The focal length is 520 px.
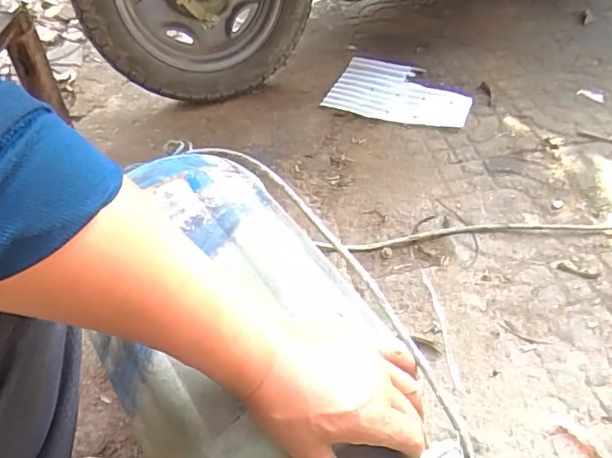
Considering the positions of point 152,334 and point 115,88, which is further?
point 115,88

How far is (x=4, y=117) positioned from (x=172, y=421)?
0.287m

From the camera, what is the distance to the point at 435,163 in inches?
37.51

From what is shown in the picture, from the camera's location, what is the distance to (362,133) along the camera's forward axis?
3.403ft

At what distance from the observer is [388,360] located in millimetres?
403

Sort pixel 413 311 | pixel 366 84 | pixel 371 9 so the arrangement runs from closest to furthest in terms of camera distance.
pixel 413 311, pixel 366 84, pixel 371 9

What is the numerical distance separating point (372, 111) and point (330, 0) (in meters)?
0.552

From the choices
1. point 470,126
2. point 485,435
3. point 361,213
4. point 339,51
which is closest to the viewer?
point 485,435

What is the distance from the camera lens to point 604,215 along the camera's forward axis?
0.834 metres

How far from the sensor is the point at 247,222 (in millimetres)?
507

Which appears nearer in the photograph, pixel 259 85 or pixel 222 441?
pixel 222 441

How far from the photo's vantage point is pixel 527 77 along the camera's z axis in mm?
1147

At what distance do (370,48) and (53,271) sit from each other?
44.66 inches

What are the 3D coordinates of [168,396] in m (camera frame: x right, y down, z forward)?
(-0.112, 0.137, 0.425)

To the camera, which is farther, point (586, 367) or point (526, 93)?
point (526, 93)

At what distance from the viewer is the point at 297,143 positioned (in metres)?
1.013

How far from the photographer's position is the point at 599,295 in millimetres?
738

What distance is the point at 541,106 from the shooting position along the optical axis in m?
1.033

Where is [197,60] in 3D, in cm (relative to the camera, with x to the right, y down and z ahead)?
(-22.7, -35.1, 108.4)

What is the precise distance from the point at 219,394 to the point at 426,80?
0.915 meters

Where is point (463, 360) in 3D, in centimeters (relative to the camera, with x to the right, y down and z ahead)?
(20.7, 17.4, 68.4)

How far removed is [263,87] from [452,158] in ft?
1.462

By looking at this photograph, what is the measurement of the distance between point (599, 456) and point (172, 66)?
0.966 meters
